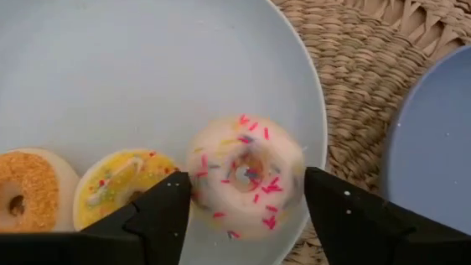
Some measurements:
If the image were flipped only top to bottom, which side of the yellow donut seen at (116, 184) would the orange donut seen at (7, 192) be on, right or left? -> left
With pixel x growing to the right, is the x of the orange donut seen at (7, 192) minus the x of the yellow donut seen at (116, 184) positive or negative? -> negative
